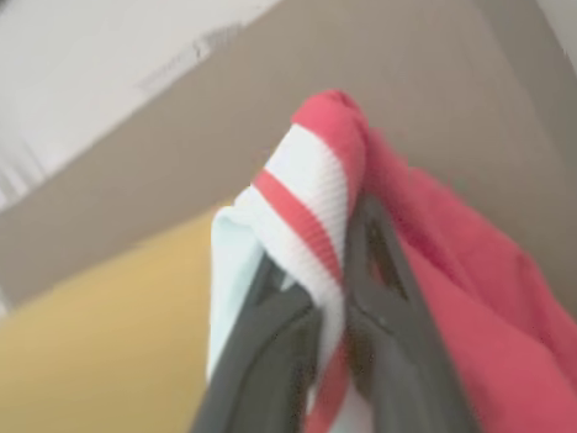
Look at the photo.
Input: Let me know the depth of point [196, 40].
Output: 131.9 centimeters.
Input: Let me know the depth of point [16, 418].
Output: 123.6 centimeters.
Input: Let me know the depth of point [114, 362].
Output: 93.9 centimeters.
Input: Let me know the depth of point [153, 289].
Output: 88.5 centimeters.
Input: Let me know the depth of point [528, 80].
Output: 74.3 centimeters.
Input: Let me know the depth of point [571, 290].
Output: 81.0 centimeters.
